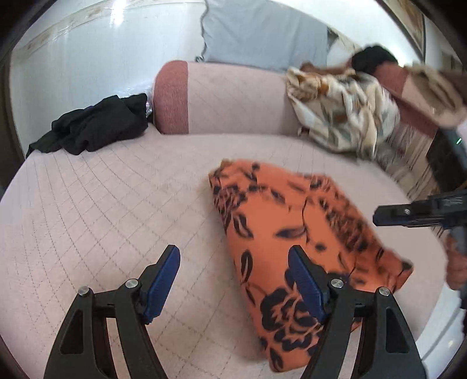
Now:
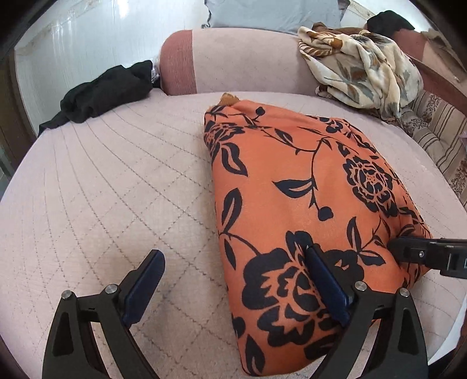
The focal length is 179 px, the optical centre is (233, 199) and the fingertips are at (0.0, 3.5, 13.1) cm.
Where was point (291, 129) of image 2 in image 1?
[283, 188]
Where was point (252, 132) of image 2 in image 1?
[253, 196]
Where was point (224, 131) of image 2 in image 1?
[232, 199]
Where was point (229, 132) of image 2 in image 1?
[236, 200]
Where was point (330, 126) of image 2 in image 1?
[313, 184]
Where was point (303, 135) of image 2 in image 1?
[292, 194]
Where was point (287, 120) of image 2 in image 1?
[279, 178]
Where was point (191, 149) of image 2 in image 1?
[197, 207]
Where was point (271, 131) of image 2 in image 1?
[268, 192]
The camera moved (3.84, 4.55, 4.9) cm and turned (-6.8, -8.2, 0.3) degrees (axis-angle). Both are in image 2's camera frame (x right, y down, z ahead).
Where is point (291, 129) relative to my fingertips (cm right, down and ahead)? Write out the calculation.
Same point in image 1: (283, 188)
Lens distortion: too large to triangulate
Estimated depth ≈ 16.7 cm
Right of the camera ≈ 6.0 cm
Down from the camera ≈ -7.2 cm
From the fingertips = (right, down, depth) − fingertips = (6.0, -7.2, 16.7) − (0.0, 3.5, 13.1) = (6.0, -10.7, 3.6) cm
Is that point where the fingertips would close? no
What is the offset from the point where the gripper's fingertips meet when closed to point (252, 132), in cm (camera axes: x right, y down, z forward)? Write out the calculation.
Same point in image 1: (253, 196)
Lens distortion: too large to triangulate
Estimated depth ≈ 15.0 cm
Right of the camera ≈ 1.7 cm
Down from the camera ≈ -5.9 cm
From the fingertips = (right, down, depth) − fingertips = (1.7, -5.9, 15.0) − (0.0, 3.5, 13.1) = (1.7, -9.4, 1.9) cm
Is that point where the fingertips would close? no
